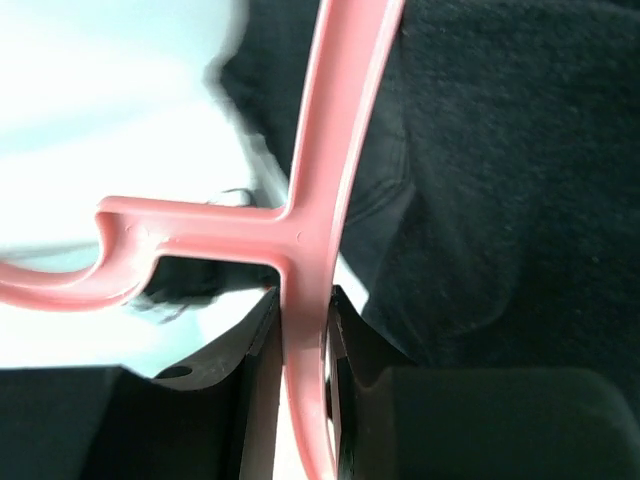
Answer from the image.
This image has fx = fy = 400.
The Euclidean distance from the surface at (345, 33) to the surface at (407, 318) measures fourteen centimetres.
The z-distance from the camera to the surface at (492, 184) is fourteen centimetres.
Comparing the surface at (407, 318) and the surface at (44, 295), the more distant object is the surface at (407, 318).
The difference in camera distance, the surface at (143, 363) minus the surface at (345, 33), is fifty centimetres.
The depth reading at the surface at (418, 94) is sixteen centimetres.
